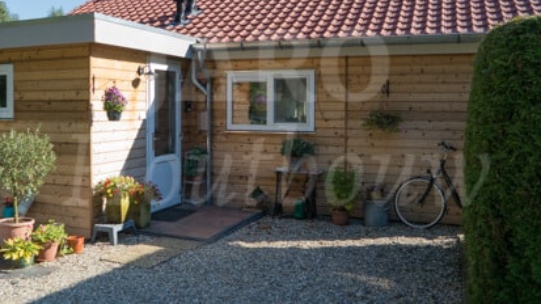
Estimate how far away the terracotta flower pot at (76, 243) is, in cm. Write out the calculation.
Edge pixels: (75, 235), (75, 254)
Actual size: about 22.3 cm
Apparent size = 254 - 235 = 19 px
Focal length: about 470 px
Distance = focal length * actual size / apparent size = 470 * 22.3 / 19 = 551.6 cm
